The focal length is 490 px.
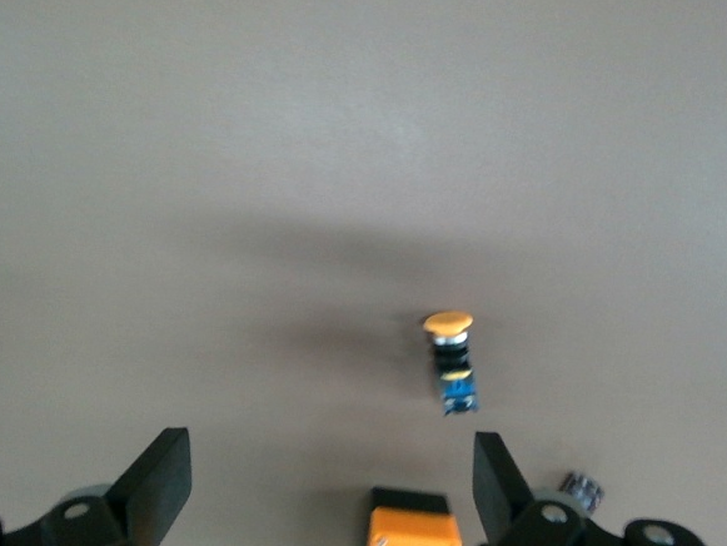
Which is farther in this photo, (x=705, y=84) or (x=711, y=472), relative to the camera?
(x=711, y=472)

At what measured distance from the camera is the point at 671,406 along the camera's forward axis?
43.4cm

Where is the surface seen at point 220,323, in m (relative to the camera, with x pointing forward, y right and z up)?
(0.416, -0.122, -0.043)

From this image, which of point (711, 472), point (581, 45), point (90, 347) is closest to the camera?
point (581, 45)

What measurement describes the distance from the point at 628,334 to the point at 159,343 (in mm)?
409

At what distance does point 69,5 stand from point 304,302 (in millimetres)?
292

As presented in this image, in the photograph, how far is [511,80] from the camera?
379mm

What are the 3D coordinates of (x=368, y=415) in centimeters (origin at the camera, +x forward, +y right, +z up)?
(43.4, 0.5, -12.7)

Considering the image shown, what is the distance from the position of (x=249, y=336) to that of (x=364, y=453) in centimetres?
15.0

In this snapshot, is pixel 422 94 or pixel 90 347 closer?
pixel 422 94

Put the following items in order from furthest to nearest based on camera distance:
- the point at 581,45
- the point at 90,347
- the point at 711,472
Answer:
the point at 711,472 > the point at 90,347 > the point at 581,45

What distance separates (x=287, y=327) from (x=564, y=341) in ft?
0.794

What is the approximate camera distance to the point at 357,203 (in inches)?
15.64

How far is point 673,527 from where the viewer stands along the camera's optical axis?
0.097 m

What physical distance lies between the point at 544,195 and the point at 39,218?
418 mm

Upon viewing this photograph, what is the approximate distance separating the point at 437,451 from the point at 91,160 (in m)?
0.386

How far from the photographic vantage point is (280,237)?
0.402 metres

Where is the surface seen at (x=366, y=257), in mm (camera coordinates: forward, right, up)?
(406, 2, 13)

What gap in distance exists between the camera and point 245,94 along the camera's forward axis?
0.380 metres

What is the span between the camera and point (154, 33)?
371mm

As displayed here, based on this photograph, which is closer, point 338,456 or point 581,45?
point 581,45

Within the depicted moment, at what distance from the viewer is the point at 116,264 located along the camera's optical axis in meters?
0.406

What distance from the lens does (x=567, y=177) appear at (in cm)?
39.4
